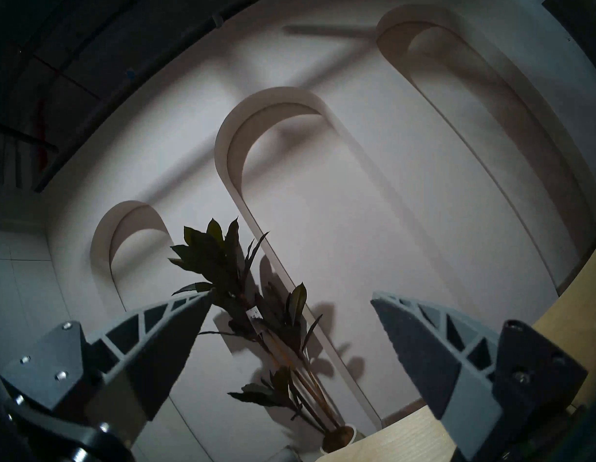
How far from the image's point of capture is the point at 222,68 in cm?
156.9

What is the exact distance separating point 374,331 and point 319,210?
0.83m

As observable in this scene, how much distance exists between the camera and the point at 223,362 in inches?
59.96

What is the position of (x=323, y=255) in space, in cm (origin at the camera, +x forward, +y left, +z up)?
(150.2, -16.1, -15.8)

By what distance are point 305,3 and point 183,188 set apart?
165.9 cm

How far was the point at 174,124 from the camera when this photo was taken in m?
1.59

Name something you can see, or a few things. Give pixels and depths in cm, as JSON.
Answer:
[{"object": "wall", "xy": [341, 248], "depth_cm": 148.5}]

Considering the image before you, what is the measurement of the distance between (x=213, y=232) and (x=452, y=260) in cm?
123.6

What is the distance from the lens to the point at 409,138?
1.29 m

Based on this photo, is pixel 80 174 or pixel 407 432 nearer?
pixel 407 432

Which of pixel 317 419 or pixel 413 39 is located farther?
pixel 413 39

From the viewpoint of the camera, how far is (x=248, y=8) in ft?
5.26

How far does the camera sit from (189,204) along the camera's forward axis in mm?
1490

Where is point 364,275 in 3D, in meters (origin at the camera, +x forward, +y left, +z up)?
(1.442, -0.411, -0.276)

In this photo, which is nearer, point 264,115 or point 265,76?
point 265,76

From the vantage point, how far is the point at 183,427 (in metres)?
1.51

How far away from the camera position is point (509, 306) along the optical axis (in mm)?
1117

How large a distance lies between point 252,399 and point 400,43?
2.46 m
